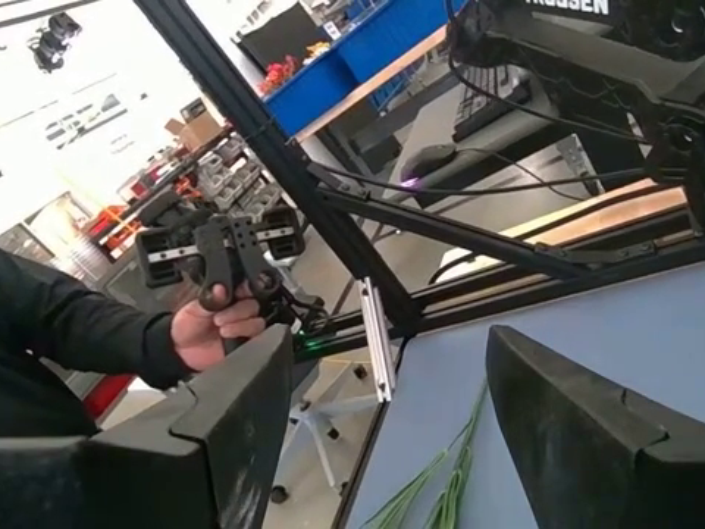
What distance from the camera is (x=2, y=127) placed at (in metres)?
3.640

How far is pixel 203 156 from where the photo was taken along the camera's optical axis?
3646 mm

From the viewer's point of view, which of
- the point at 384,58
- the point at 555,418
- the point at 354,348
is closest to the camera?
the point at 555,418

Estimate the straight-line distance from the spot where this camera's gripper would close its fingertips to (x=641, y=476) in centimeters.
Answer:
5.8

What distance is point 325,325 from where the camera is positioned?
0.780 m

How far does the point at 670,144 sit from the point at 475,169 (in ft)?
1.503

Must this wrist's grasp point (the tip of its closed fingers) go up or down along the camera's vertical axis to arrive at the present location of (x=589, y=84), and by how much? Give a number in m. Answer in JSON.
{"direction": "up", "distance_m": 0.180}

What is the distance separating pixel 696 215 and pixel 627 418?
45.3 centimetres

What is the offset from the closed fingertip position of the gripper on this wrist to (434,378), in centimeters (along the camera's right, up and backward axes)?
(8.3, -11.0, -43.0)

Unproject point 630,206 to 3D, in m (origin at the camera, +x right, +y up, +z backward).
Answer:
(0.314, 0.065, -0.534)

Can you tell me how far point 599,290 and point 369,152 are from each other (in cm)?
282.1

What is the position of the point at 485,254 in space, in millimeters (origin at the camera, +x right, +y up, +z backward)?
(143, 10, -512)

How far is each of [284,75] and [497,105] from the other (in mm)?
1576

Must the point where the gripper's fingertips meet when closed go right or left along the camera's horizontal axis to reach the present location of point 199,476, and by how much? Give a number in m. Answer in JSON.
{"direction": "left", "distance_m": 0.027}

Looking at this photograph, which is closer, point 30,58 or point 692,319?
point 692,319

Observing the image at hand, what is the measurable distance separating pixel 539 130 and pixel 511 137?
44 millimetres

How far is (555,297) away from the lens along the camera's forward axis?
0.514 metres

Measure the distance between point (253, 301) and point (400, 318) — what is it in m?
0.252

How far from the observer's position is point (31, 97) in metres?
3.731

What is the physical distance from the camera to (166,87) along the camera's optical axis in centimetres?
411.3

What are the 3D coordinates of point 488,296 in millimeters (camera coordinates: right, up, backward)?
(162, -38, -566)

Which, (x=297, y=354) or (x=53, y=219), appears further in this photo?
(x=53, y=219)

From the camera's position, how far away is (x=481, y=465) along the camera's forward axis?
41.1 cm

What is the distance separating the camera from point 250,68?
3760mm

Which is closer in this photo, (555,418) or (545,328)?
(555,418)

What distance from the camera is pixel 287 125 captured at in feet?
7.518

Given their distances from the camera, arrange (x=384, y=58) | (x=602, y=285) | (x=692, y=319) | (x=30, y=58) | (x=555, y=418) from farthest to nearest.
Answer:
(x=30, y=58)
(x=384, y=58)
(x=602, y=285)
(x=692, y=319)
(x=555, y=418)
